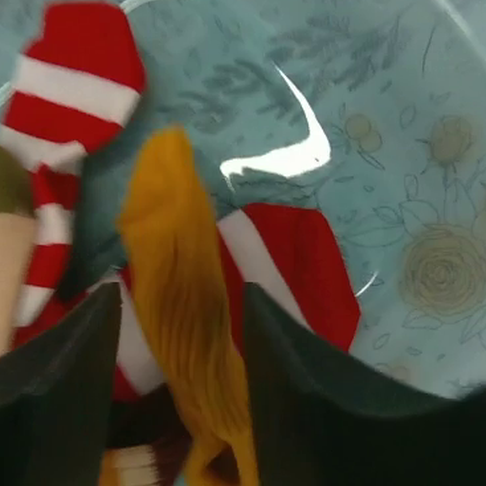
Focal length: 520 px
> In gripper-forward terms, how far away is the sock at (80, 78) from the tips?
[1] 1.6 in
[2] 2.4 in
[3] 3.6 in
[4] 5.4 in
[3] 3.6 in
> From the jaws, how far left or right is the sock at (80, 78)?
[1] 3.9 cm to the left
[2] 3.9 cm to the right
[1] 3.9 cm to the left
